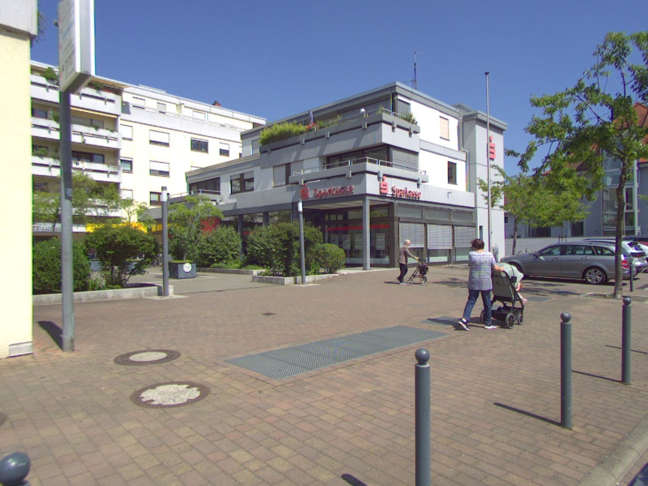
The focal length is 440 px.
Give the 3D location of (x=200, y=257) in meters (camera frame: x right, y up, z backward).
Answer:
(-7.68, -0.85, -27.31)

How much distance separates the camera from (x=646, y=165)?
34510 mm

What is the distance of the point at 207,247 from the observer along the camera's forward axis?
84.5 ft

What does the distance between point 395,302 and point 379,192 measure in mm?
11272

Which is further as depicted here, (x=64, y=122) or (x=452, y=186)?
(x=452, y=186)

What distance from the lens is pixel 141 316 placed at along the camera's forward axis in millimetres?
8502

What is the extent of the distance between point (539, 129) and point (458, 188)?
15.3 metres

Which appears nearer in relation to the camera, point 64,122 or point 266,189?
point 64,122

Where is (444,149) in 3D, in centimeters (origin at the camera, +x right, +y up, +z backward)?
(720, 539, -2692)

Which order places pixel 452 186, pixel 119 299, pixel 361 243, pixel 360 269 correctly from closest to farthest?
pixel 119 299 < pixel 360 269 < pixel 361 243 < pixel 452 186

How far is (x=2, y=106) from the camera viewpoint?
5261mm

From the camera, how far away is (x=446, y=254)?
87.9ft

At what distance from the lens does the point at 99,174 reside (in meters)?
34.4

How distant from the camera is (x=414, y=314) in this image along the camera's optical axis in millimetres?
9002

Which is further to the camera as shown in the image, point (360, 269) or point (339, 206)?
point (339, 206)

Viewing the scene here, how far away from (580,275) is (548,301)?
242 inches

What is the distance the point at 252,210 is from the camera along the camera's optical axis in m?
26.6

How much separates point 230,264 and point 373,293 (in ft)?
44.7

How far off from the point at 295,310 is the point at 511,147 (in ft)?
28.8

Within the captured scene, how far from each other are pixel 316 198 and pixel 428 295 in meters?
11.9

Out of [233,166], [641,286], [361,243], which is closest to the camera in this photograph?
[641,286]

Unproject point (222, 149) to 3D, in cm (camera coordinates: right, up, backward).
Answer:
(-1047, 923, -4508)

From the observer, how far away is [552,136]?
13661 millimetres
